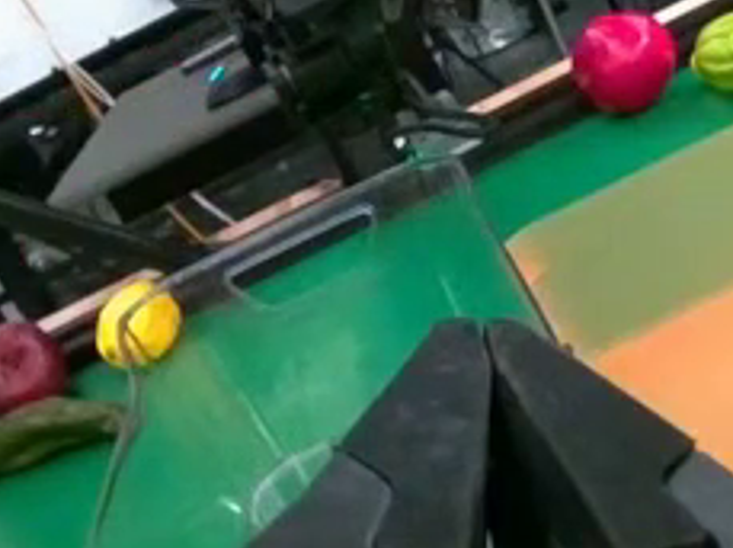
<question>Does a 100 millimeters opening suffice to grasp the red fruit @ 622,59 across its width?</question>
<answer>yes</answer>
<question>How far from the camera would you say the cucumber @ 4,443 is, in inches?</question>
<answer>24.8 inches</answer>
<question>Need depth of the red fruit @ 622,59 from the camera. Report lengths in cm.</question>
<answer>70.2 centimeters</answer>
